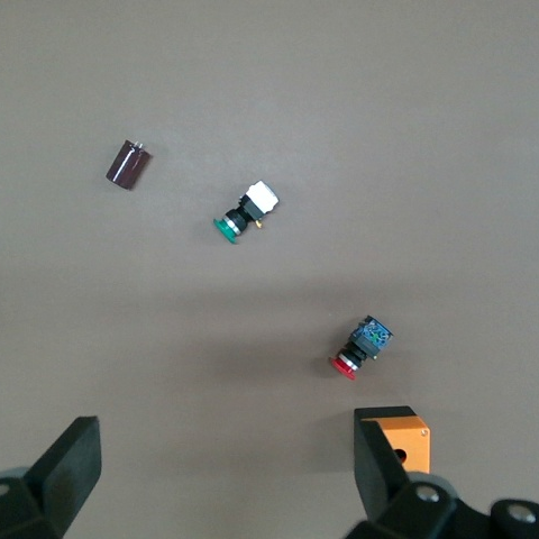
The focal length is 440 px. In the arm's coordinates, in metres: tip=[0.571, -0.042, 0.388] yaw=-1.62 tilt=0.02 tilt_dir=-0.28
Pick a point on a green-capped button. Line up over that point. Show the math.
Green-capped button: at (244, 215)
Spot straight below the gripper: (246, 289)
Error right in the image ≈ -0.002 m
Error up in the image ≈ 0.093 m
Image right, in the arm's axes = (cos(yaw), sin(yaw)) = (cos(-1.62), sin(-1.62)) = (-0.049, -0.999)
Image up, in the arm's axes = (-sin(yaw), cos(yaw)) = (0.999, -0.049)
Move = error right × image right + error up × image up = -0.002 × (-0.049, -0.999) + 0.093 × (0.999, -0.049) = (0.093, -0.003) m
Target = tip + move = (0.571, -0.042) + (0.093, -0.003) = (0.664, -0.045) m
Length of the move = √(0.093² + (-0.003)²) = 0.093 m
Already lined up (within 0.02 m)? 0.093 ≥ 0.02, so no
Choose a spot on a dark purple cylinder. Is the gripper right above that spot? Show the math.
Dark purple cylinder: at (130, 165)
Spot straight below the gripper: (246, 289)
Error right in the image ≈ -0.134 m
Error up in the image ≈ 0.154 m
Image right, in the arm's axes = (cos(yaw), sin(yaw)) = (cos(-1.62), sin(-1.62)) = (-0.049, -0.999)
Image up, in the arm's axes = (-sin(yaw), cos(yaw)) = (0.999, -0.049)
Move = error right × image right + error up × image up = -0.134 × (-0.049, -0.999) + 0.154 × (0.999, -0.049) = (0.160, 0.126) m
Target = tip + move = (0.571, -0.042) + (0.160, 0.126) = (0.731, 0.084) m
Length of the move = √(0.160² + 0.126²) = 0.204 m
Lined up (within 0.02 m)? 0.204 ≥ 0.02, so no
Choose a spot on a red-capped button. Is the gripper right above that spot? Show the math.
Red-capped button: at (361, 349)
Spot straight below the gripper: (246, 289)
Error right in the image ≈ 0.141 m
Error up in the image ≈ -0.075 m
Image right, in the arm's axes = (cos(yaw), sin(yaw)) = (cos(-1.62), sin(-1.62)) = (-0.049, -0.999)
Image up, in the arm's axes = (-sin(yaw), cos(yaw)) = (0.999, -0.049)
Move = error right × image right + error up × image up = 0.141 × (-0.049, -0.999) + (-0.075) × (0.999, -0.049) = (-0.082, -0.137) m
Target = tip + move = (0.571, -0.042) + (-0.082, -0.137) = (0.489, -0.179) m
Length of the move = √((-0.082)² + (-0.137)²) = 0.160 m
Lined up (within 0.02 m)? 0.160 ≥ 0.02, so no
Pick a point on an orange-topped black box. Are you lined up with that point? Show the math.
Orange-topped black box: at (405, 441)
Spot straight below the gripper: (246, 289)
Error right in the image ≈ 0.187 m
Error up in the image ≈ -0.179 m
Image right, in the arm's axes = (cos(yaw), sin(yaw)) = (cos(-1.62), sin(-1.62)) = (-0.049, -0.999)
Image up, in the arm's axes = (-sin(yaw), cos(yaw)) = (0.999, -0.049)
Move = error right × image right + error up × image up = 0.187 × (-0.049, -0.999) + (-0.179) × (0.999, -0.049) = (-0.188, -0.178) m
Target = tip + move = (0.571, -0.042) + (-0.188, -0.178) = (0.383, -0.220) m
Length of the move = √((-0.188)² + (-0.178)²) = 0.259 m
Lined up (within 0.02 m)? 0.259 ≥ 0.02, so no
